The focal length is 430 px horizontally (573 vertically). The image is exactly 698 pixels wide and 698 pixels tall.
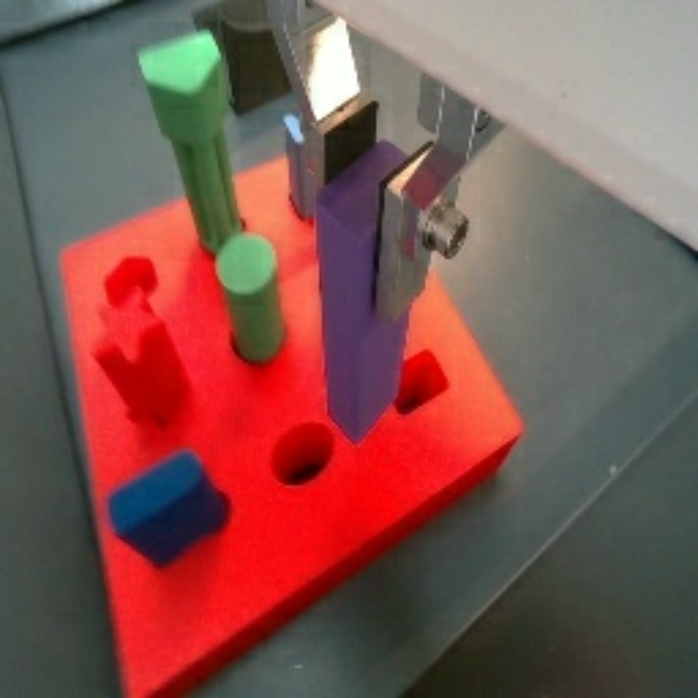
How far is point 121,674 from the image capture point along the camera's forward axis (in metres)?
0.23

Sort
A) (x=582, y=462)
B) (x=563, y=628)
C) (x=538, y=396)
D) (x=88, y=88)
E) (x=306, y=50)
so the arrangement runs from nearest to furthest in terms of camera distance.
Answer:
1. (x=306, y=50)
2. (x=563, y=628)
3. (x=582, y=462)
4. (x=538, y=396)
5. (x=88, y=88)

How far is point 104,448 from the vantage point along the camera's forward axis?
242mm

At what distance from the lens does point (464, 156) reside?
99mm

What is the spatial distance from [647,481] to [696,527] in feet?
0.19

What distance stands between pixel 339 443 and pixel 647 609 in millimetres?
156

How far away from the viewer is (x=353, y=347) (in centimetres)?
15.5

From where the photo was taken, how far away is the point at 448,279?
1.177ft

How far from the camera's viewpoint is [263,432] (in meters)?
0.25

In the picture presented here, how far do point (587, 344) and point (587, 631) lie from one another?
193 mm

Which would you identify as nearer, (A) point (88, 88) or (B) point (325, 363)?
(B) point (325, 363)

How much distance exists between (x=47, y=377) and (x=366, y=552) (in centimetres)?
24.4

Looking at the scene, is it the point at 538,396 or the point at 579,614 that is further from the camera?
the point at 538,396

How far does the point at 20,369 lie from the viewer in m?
0.29

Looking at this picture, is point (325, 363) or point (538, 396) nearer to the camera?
point (325, 363)

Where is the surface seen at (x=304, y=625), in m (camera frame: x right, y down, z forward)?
(-0.022, 0.121, 0.250)

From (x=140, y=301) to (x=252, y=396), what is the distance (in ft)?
0.24

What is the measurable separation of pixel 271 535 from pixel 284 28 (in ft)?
0.58

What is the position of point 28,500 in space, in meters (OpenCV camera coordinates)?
(-0.185, 0.066, 0.250)

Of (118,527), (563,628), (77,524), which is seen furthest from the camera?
(77,524)

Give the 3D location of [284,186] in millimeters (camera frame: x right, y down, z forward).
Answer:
(-43, -96, 330)

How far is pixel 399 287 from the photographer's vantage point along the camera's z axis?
12.7cm

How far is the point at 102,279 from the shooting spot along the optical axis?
0.29m
